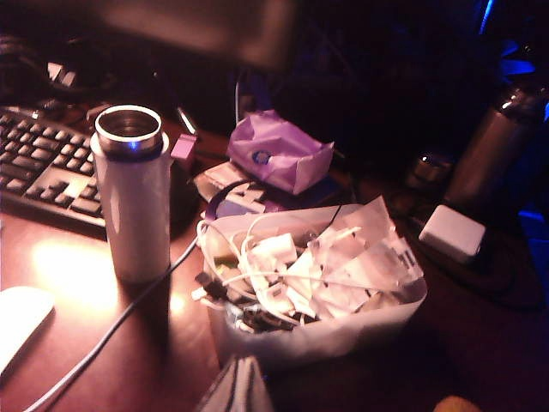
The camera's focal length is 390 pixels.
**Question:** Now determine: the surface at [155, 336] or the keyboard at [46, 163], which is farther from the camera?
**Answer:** keyboard at [46, 163]

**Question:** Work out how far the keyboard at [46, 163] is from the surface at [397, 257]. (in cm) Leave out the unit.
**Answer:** 47.2

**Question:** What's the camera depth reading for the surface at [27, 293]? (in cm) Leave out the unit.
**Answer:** 41.3

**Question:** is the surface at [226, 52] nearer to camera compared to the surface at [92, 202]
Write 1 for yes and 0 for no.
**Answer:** 0

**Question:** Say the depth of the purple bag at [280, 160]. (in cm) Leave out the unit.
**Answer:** 56.6

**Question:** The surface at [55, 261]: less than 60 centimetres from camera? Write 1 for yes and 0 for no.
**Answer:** 1

